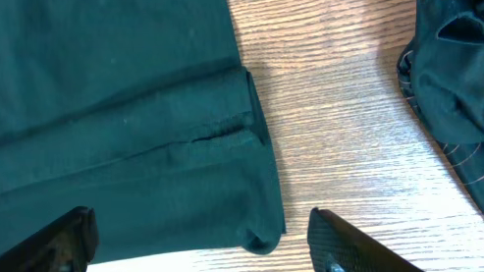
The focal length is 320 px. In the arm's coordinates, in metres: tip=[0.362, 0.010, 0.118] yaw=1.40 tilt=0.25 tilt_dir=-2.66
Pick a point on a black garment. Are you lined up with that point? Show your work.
Black garment: pixel (458, 59)
Where the gripper would land: (231, 117)
Gap right in the picture ≈ 0.119 m
Gap up in the picture ≈ 0.042 m
Picture right, in the arm's axes = (cos(yaw), sin(yaw)) = (cos(1.40), sin(1.40)) = (0.170, 0.985)
Picture up, in the arm's axes = (-sin(yaw), cos(yaw)) = (-0.985, 0.170)
Move = gap right × picture right + gap up × picture up = 0.119 × (0.170, 0.985) + 0.042 × (-0.985, 0.170) = (-0.021, 0.124) m
Goal = tip + move = (0.362, 0.010) + (-0.021, 0.124) = (0.341, 0.134) m
Distance to move = √((-0.021)² + 0.124²) = 0.126 m
Lined up (within 0.02 m)? 0.126 ≥ 0.02, so no
